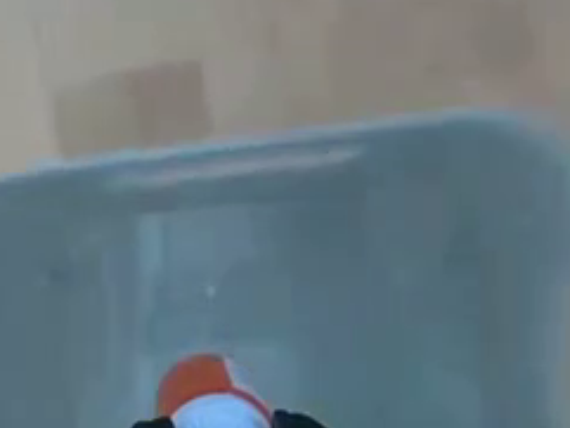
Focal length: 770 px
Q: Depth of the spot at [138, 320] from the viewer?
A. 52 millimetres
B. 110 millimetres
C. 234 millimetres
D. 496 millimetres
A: C.
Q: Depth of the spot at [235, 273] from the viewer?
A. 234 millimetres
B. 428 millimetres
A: A.
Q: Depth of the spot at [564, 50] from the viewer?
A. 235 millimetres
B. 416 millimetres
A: A.
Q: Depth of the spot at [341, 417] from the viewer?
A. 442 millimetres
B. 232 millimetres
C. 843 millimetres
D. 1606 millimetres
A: B.
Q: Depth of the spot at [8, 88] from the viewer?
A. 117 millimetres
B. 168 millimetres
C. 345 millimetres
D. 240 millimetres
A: D.
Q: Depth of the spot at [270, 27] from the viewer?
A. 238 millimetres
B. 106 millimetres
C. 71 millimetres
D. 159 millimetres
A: A.
